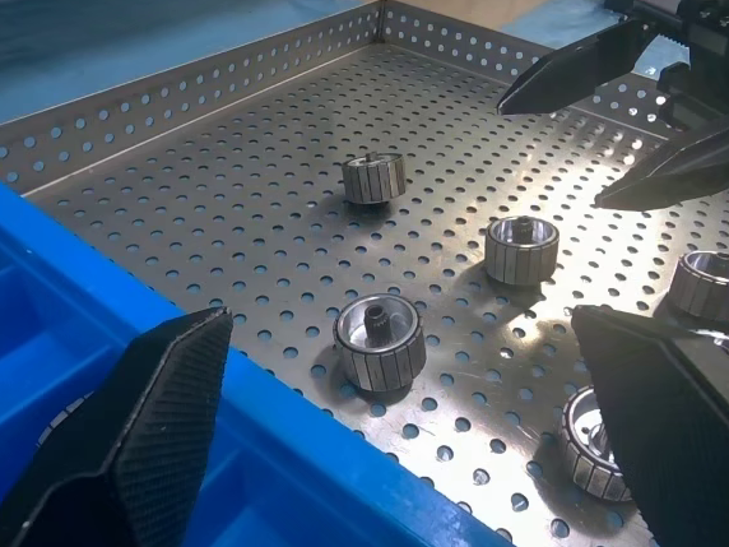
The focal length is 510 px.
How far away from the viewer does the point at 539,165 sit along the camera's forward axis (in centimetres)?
35.2

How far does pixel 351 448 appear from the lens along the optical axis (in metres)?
0.120

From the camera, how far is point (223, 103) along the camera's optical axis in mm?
367

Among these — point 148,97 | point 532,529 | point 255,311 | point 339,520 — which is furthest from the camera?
point 148,97

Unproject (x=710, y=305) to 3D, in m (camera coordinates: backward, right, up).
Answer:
(-0.244, 0.168, -0.016)

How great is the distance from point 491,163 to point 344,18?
208mm

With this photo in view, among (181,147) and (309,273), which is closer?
(309,273)

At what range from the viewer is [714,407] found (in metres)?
0.065

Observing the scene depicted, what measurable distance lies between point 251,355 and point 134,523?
0.152m

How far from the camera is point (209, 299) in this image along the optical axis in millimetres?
230

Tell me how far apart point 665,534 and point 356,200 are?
0.753ft

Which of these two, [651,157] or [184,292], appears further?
[184,292]

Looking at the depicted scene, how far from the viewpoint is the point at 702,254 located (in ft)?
0.843

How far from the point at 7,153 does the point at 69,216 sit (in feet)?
0.158

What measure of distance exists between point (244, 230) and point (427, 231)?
0.102 metres

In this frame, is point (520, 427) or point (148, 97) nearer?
point (520, 427)

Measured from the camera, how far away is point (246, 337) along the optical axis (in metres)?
0.217

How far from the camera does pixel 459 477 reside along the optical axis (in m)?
0.182

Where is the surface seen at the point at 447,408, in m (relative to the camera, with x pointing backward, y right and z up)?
(-0.202, 0.034, -0.055)

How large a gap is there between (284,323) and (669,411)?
0.173m

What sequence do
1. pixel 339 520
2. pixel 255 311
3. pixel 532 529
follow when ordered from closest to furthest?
pixel 339 520 → pixel 532 529 → pixel 255 311

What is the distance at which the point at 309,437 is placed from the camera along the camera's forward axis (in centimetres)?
12.1

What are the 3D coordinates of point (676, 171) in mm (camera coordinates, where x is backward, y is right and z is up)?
(-173, 107, 35)
